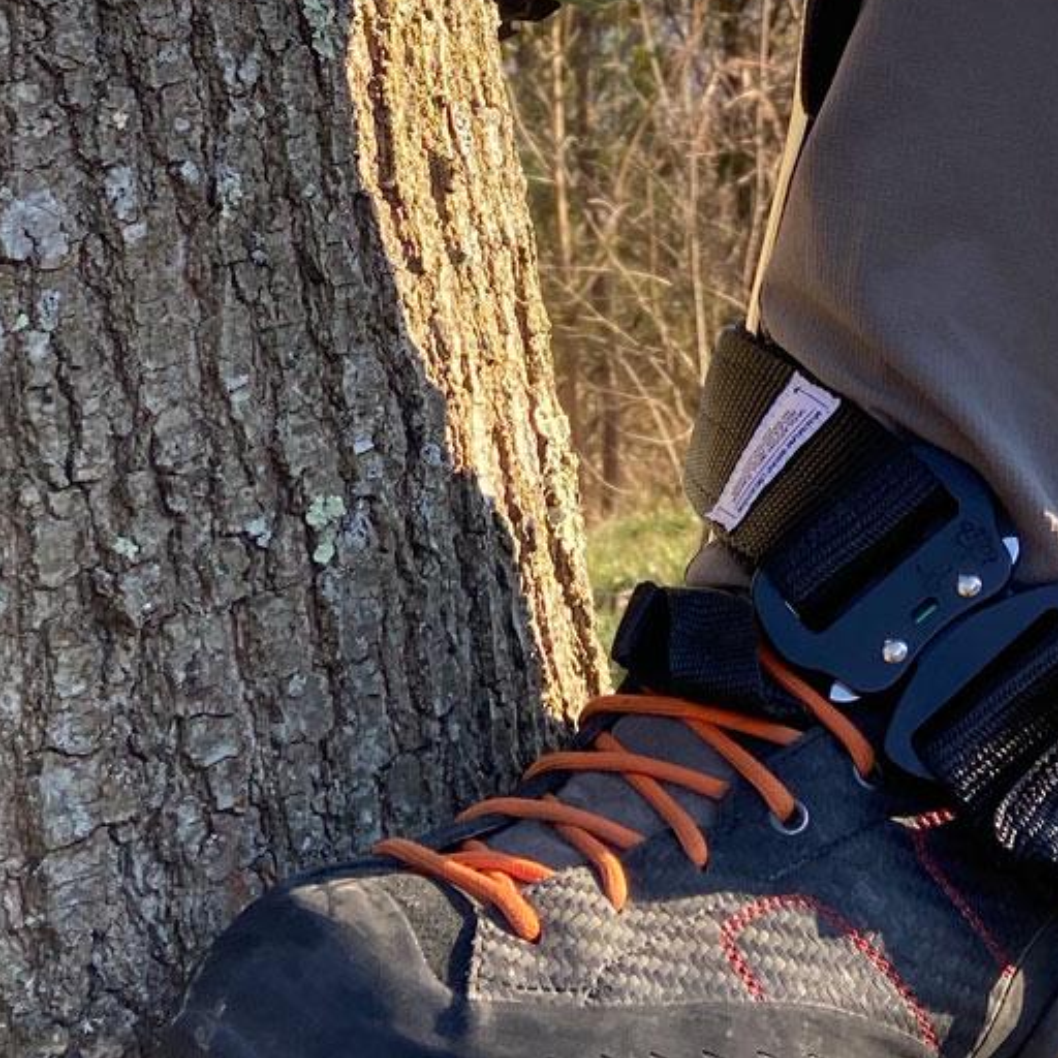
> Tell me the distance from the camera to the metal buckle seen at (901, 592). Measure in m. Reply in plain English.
The metal buckle seen at (901, 592) is at a depth of 0.937 metres.
